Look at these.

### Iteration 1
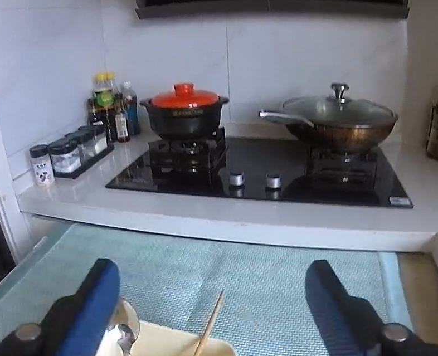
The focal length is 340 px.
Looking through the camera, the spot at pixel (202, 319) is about 52.1 cm away.
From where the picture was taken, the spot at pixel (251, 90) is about 115.1 cm away.
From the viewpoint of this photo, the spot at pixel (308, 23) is 101.5 cm away.
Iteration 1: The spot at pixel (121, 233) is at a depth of 74.7 cm.

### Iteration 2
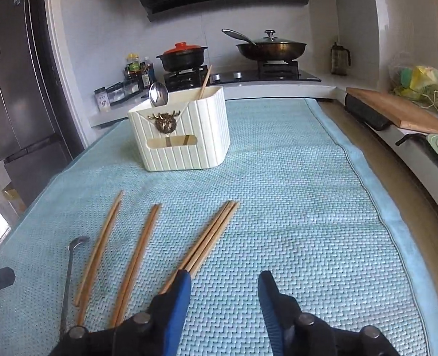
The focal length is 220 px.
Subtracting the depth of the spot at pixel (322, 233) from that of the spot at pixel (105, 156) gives 32.1 cm.
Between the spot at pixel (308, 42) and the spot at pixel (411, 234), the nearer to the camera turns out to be the spot at pixel (411, 234).
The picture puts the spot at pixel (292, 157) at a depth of 38.5 cm.
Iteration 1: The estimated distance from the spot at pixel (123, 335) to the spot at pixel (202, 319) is 19.3 cm.

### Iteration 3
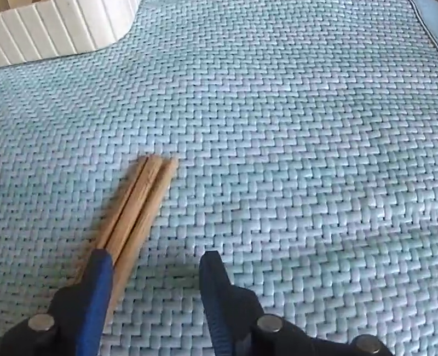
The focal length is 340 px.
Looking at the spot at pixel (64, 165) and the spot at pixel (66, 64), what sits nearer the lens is the spot at pixel (64, 165).
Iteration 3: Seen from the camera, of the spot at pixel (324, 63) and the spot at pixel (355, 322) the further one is the spot at pixel (324, 63).
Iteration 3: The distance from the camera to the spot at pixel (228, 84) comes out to 18.4 cm.
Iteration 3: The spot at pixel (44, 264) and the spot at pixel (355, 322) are 13.4 cm apart.
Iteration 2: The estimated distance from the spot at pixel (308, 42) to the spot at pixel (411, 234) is 124.7 cm.
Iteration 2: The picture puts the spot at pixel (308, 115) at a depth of 59.1 cm.
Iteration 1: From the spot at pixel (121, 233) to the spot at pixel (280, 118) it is 42.8 cm.
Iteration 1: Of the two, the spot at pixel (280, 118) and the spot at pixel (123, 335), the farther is the spot at pixel (280, 118).
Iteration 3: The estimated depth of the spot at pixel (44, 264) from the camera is 13.2 cm.
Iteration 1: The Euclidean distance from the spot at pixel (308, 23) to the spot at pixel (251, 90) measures 30.4 cm.
